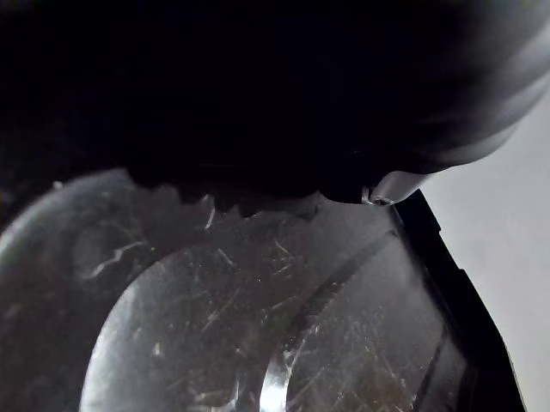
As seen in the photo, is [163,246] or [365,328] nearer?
[163,246]

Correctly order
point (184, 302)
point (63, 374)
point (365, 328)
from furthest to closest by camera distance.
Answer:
point (365, 328) > point (184, 302) > point (63, 374)

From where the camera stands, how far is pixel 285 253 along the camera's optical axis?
106mm

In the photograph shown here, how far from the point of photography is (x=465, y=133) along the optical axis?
0.211 ft

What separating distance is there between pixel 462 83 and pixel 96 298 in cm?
10.9

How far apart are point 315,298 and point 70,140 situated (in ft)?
0.336

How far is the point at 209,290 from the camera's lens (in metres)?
0.095

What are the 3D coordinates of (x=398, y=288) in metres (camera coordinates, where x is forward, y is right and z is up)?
(0.148, 0.066, -0.042)

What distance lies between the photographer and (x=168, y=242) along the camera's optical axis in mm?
92

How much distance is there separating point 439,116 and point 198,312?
0.093 meters

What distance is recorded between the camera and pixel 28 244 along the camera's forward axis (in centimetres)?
7.2

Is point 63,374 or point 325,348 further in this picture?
point 325,348

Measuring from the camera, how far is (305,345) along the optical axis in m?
0.104

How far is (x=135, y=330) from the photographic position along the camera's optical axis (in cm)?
8.1

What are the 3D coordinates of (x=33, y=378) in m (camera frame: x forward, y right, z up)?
(0.063, -0.061, -0.040)

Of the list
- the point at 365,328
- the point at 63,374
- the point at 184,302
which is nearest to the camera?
the point at 63,374

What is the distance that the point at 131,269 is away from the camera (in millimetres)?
86

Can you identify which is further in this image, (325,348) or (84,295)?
(325,348)

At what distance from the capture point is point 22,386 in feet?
0.201

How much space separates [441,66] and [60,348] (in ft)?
0.368

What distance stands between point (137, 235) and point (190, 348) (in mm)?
42

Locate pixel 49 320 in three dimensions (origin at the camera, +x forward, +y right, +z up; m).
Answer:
(0.070, -0.062, -0.028)
